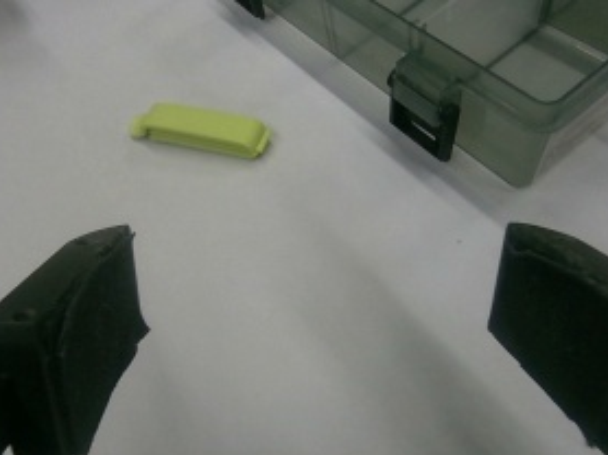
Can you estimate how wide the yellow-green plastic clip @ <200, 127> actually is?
15mm.
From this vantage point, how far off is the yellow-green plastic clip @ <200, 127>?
190mm.
